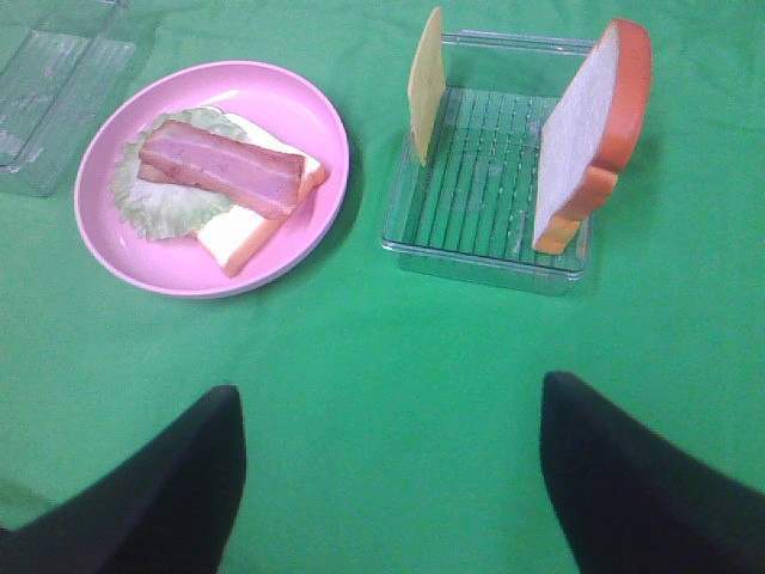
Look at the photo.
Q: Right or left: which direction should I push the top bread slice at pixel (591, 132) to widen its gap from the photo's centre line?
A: right
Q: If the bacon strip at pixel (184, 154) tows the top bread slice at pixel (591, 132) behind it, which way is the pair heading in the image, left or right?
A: left
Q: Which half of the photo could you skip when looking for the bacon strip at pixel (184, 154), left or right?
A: right
